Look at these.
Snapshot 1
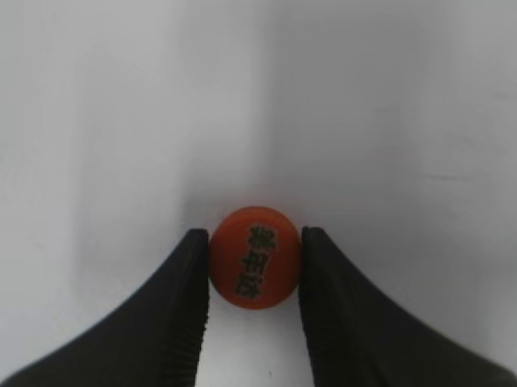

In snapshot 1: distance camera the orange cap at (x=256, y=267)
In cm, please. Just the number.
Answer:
11.4
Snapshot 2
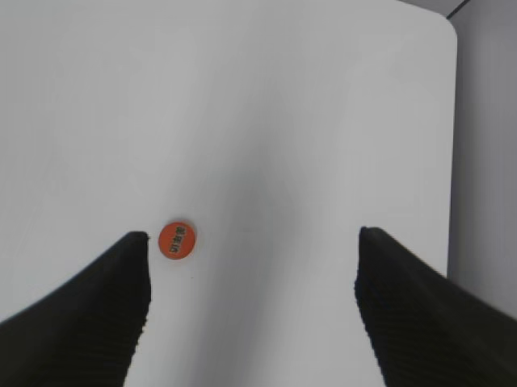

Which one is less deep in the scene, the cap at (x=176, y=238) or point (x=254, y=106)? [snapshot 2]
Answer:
cap at (x=176, y=238)
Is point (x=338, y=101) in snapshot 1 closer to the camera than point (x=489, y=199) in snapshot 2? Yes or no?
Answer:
yes
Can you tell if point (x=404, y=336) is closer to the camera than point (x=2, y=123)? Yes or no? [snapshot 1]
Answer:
yes
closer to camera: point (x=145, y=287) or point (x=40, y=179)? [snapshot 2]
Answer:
point (x=145, y=287)
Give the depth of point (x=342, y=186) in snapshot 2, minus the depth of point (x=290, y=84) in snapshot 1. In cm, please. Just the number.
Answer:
23.6
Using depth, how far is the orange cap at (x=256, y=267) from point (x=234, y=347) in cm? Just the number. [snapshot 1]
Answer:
2.5
